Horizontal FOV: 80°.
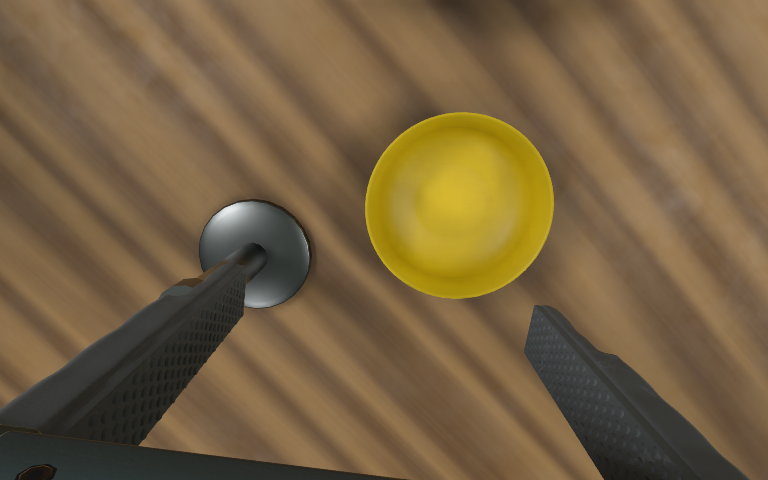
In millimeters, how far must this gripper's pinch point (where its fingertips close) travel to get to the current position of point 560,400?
79

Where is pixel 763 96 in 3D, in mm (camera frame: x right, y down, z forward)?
(277, -105, 331)

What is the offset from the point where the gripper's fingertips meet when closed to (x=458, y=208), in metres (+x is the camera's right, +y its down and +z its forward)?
(0.055, -0.056, 0.142)

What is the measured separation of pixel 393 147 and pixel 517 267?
0.12m

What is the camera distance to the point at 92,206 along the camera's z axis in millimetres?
362

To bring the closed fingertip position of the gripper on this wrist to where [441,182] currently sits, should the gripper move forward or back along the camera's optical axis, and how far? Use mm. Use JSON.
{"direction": "forward", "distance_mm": 138}

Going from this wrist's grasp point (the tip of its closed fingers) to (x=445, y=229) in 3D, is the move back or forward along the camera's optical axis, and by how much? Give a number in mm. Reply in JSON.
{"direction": "forward", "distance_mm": 146}

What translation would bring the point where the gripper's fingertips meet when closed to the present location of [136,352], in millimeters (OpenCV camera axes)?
(-66, -2, -88)

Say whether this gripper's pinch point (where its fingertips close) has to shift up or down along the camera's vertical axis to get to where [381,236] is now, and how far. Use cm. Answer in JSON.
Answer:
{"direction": "up", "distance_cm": 3.4}

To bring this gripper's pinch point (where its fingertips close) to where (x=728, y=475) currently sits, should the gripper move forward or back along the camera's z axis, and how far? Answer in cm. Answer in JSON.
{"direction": "back", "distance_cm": 10.4}

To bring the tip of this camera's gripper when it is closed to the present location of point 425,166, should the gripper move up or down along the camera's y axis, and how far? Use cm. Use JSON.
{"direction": "up", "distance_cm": 8.6}

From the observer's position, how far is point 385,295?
372 mm

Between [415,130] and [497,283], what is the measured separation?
121mm

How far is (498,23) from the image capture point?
32.5 cm

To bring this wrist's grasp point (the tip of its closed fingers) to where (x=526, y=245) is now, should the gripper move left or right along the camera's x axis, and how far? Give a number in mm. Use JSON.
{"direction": "right", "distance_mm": 100}

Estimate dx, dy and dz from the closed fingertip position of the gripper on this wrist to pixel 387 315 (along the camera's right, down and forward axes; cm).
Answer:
(0.1, 3.1, 17.0)

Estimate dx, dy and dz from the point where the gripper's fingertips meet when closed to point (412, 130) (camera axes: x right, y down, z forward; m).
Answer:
(0.017, -0.104, 0.093)

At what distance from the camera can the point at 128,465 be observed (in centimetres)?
6.8

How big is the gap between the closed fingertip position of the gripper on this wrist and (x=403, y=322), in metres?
0.17

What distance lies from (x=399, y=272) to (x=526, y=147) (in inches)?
4.76
